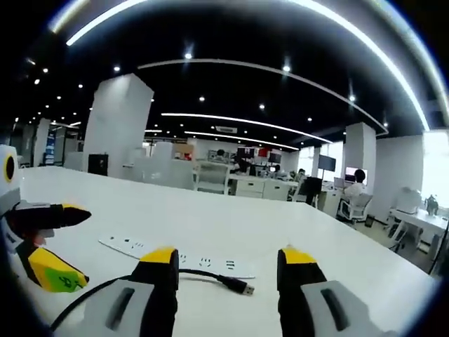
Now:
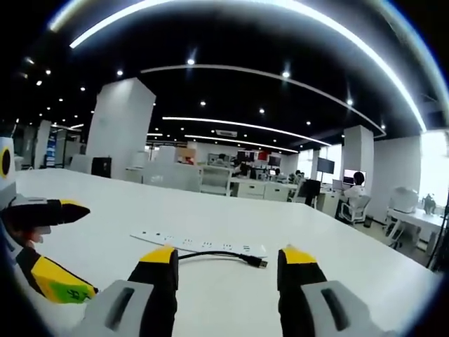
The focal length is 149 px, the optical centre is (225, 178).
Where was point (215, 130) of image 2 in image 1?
[214, 126]
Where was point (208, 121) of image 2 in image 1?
[208, 117]
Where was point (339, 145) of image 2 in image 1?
[341, 142]
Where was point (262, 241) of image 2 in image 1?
[253, 253]
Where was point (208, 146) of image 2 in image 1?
[207, 142]
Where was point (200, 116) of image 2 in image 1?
[200, 112]
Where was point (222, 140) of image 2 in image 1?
[221, 137]
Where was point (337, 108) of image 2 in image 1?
[339, 104]
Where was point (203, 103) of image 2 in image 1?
[202, 99]
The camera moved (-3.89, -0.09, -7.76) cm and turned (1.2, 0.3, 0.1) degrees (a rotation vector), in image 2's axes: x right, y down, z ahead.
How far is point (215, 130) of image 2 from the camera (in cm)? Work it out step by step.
In image 1: (214, 126)
Lens distortion: small
Corrected for the turn = (214, 126) rotated by (-1.2, -0.3, -0.1) degrees = (213, 129)
Disparity in x = 213 - 215 = -2 px, too small to triangulate
Depth by eye ≈ 516.6 cm
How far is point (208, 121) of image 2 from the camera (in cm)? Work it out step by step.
In image 1: (208, 117)
Lens distortion: small
Corrected for the turn = (208, 117) rotated by (-1.2, -0.3, -0.1) degrees = (207, 121)
Disparity in x = 207 - 208 = -1 px, too small to triangulate
Depth by eye ≈ 501.5 cm
